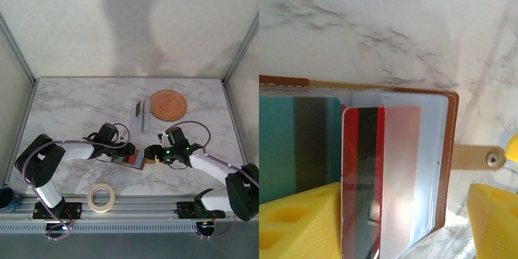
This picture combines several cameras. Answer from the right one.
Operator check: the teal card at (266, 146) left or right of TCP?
Left
